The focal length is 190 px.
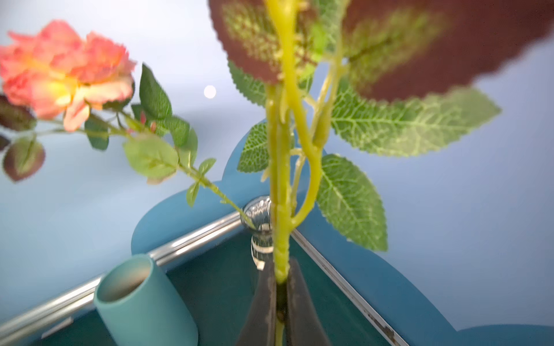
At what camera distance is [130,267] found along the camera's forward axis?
0.980 ft

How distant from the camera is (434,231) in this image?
275 mm

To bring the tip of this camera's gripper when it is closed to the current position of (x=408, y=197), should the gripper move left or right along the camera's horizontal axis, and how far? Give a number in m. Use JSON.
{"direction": "right", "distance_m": 0.200}

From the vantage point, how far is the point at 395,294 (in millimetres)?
357

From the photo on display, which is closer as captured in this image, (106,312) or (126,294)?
(106,312)

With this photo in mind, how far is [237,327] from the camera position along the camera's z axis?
0.407 meters

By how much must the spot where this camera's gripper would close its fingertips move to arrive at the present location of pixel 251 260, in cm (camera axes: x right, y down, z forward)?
(-7.1, 20.4, 45.0)

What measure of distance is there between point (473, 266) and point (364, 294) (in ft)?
0.795

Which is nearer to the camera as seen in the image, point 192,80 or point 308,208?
point 308,208

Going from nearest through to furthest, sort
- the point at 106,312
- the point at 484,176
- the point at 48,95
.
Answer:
1. the point at 48,95
2. the point at 484,176
3. the point at 106,312

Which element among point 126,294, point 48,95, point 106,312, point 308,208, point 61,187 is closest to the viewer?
point 308,208

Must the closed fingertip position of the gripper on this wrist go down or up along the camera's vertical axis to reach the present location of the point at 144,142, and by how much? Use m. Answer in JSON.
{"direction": "up", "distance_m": 0.069}

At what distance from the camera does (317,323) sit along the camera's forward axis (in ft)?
0.208

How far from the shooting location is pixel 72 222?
0.382 metres

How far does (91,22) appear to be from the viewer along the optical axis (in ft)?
1.021

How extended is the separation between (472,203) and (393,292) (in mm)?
221

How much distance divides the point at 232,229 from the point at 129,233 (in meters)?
0.241

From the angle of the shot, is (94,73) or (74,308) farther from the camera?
(74,308)

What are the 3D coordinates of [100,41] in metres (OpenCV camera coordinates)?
(-0.130, -0.084, 0.142)

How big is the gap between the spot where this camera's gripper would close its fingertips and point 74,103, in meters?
0.181

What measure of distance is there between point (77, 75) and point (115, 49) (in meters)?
0.031

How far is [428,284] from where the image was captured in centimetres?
30.0

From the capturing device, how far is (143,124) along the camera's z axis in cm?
20.1

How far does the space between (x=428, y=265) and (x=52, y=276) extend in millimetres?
691

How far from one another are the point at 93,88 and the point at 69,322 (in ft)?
1.889

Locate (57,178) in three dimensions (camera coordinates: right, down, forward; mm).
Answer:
(-398, 27, 351)

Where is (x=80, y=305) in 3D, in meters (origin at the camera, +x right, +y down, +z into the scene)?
(-0.397, 0.269, 0.392)
